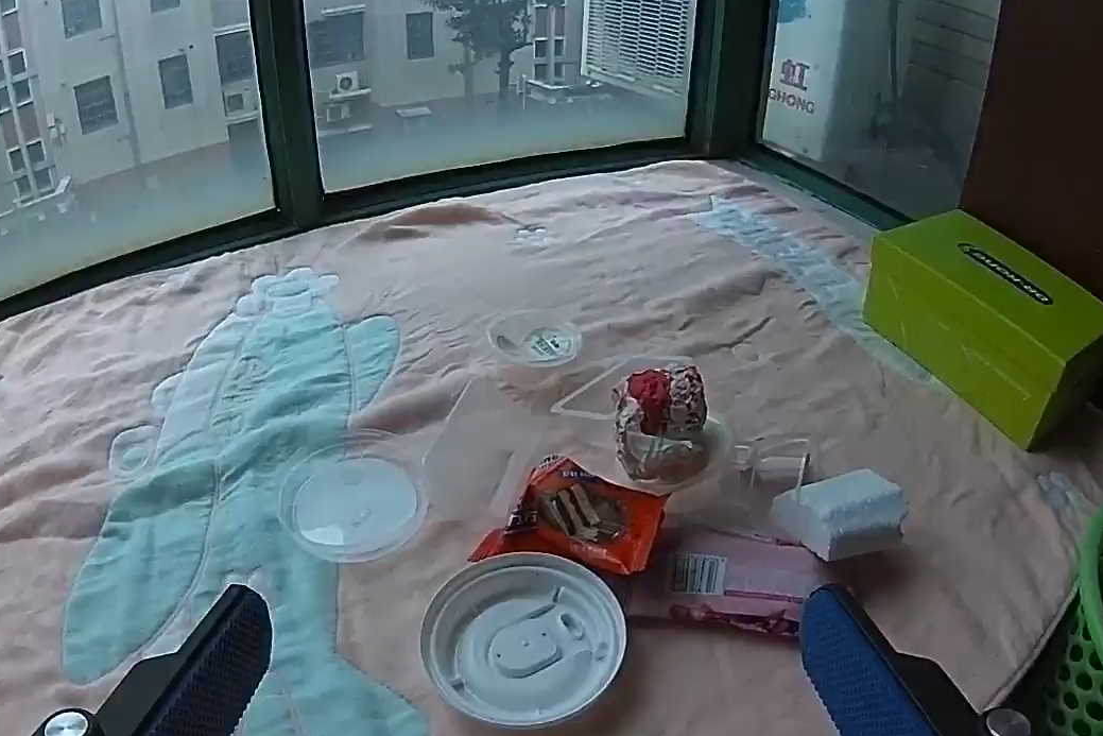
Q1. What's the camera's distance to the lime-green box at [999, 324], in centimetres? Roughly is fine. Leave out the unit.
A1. 39

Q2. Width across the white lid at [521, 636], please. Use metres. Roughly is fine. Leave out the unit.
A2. 0.10

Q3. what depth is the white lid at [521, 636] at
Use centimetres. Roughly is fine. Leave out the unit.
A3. 30

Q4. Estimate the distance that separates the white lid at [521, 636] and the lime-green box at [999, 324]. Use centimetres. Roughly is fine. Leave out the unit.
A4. 40

